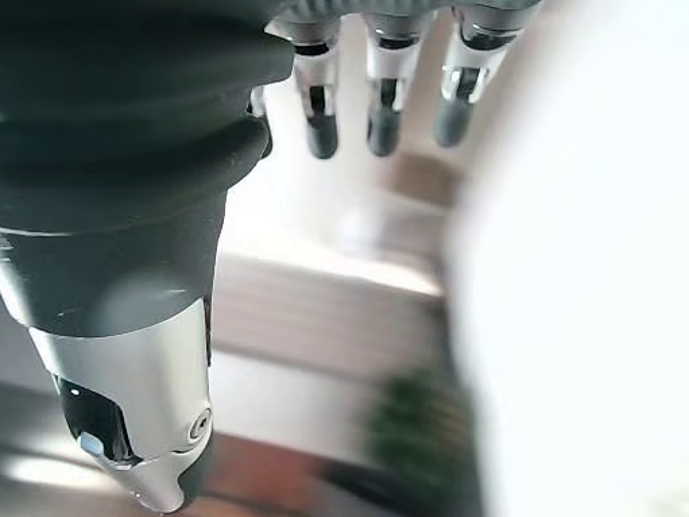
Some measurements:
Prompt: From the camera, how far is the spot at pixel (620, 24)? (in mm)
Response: 724

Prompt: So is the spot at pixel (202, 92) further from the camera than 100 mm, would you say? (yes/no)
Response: no

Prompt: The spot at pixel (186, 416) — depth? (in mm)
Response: 178

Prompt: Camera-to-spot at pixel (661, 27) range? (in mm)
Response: 627

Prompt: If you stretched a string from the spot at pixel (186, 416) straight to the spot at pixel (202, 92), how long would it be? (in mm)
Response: 154

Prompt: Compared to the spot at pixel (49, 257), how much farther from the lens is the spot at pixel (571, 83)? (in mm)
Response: 760

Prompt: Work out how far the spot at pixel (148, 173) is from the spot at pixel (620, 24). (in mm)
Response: 897

